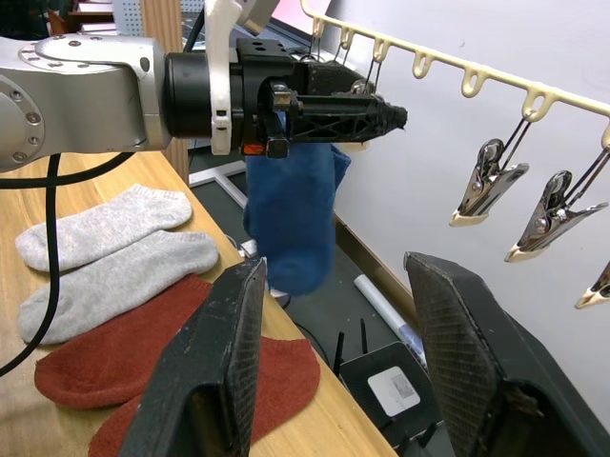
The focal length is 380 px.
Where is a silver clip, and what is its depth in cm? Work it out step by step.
Position in the image: (473, 211)
Opposite edges: (477, 162), (507, 188)
Apparent size = sqrt((507 - 477)^2 + (188 - 162)^2) = 40 px
Physical size ≈ 2.5 cm
Distance from the camera = focal length * physical size / apparent size = 380 * 2.5 / 40 = 23.8 cm
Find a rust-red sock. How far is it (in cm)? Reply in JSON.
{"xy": [289, 373], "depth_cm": 30.5}
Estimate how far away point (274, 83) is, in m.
0.20
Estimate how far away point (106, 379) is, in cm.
27.9
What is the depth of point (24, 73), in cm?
16.3
